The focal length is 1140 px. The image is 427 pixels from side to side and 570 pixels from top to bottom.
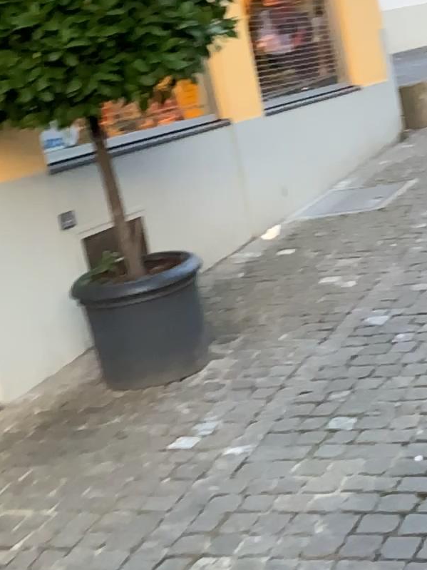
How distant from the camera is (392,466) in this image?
343 cm

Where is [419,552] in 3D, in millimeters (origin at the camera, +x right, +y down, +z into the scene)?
(509, 655, 2901)

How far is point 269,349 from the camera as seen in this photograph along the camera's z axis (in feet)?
15.9

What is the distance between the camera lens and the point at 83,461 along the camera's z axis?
13.3ft

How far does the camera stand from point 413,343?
446 centimetres

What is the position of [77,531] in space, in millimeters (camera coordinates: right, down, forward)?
(-403, 724, 3490)

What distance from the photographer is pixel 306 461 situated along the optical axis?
3627 mm

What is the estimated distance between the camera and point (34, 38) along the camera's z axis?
4026 mm

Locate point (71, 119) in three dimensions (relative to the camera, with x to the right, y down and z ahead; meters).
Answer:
(-0.55, -0.64, 4.38)

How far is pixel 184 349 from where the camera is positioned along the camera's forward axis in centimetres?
476

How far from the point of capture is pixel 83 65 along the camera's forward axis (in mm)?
4123

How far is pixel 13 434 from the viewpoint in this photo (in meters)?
4.46
